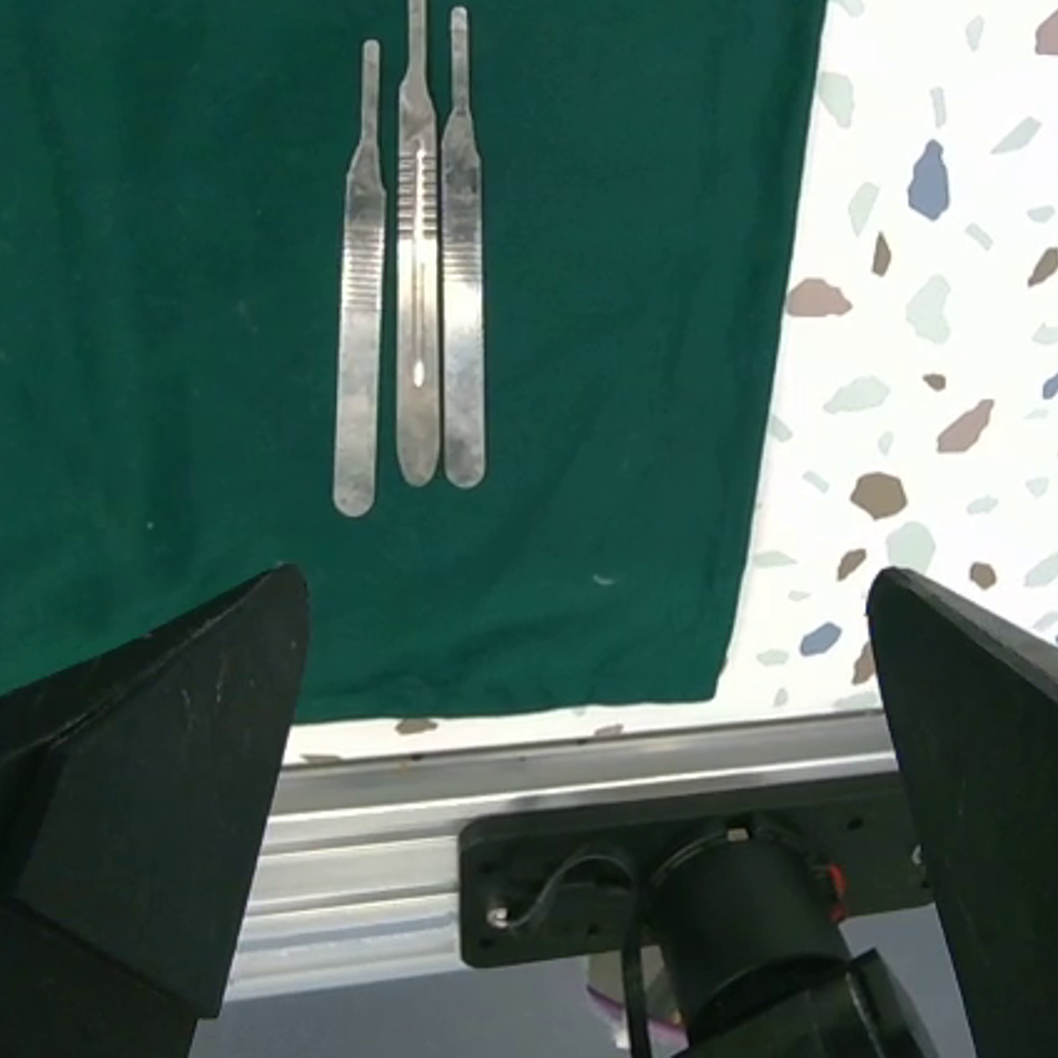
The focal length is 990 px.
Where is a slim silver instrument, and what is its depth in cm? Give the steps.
Pixel: (462, 165)
Edge pixels: (458, 8), (466, 487)
Apparent size = sqrt((466 - 458)**2 + (487 - 8)**2) = 479 px
True size ~ 12.4 cm
Depth = focal length * true size / apparent size = 990 * 12.4 / 479 = 25.6 cm
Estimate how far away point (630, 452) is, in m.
0.288
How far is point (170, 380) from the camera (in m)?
0.250
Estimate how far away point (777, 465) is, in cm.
30.4
